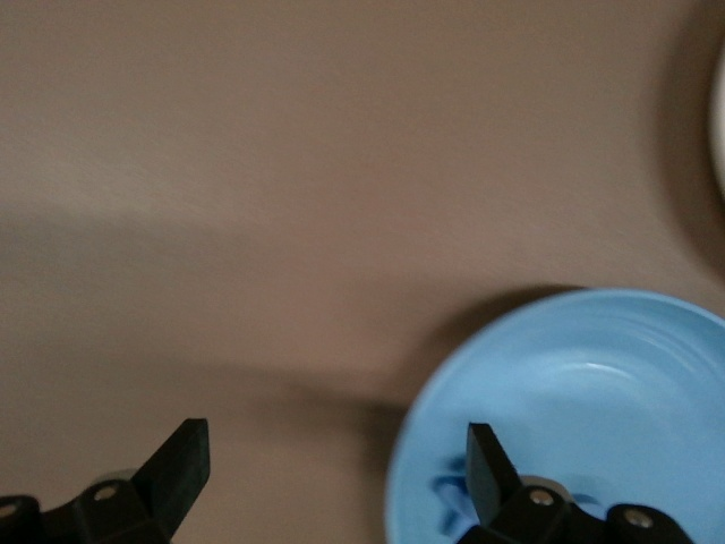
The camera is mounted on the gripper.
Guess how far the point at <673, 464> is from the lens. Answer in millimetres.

221 mm.

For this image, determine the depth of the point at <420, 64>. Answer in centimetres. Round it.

21 cm.

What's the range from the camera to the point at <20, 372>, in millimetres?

209 mm.

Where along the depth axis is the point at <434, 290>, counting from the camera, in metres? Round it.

0.22 m.

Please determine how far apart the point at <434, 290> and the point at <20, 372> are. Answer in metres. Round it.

0.20 m.

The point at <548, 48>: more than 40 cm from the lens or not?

Nope.

